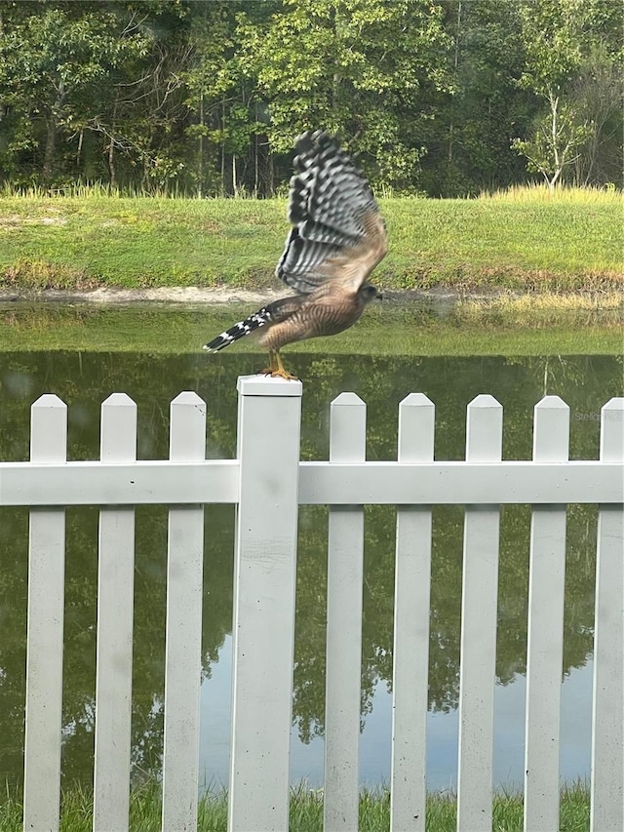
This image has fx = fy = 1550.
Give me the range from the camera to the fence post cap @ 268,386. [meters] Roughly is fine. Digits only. 3.3
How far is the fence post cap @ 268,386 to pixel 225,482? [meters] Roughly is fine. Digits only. 0.2
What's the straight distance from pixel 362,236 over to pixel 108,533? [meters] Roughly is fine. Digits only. 0.9
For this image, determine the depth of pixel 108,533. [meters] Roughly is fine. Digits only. 3.3
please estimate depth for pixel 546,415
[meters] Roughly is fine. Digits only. 3.4
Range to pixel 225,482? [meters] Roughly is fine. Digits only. 3.3
